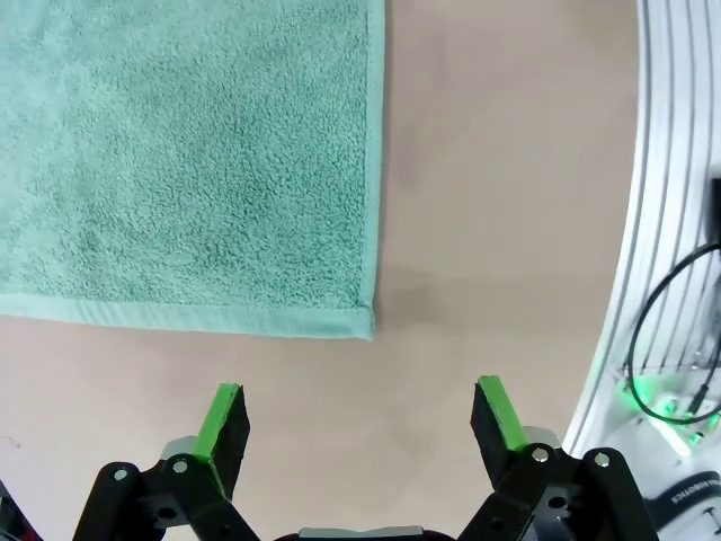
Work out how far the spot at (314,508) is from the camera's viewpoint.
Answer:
Approximately 26.7 cm
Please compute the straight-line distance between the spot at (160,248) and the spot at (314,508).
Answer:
Approximately 21.0 cm
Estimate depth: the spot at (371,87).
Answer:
Approximately 16.9 cm
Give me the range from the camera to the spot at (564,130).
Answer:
Approximately 17.0 cm
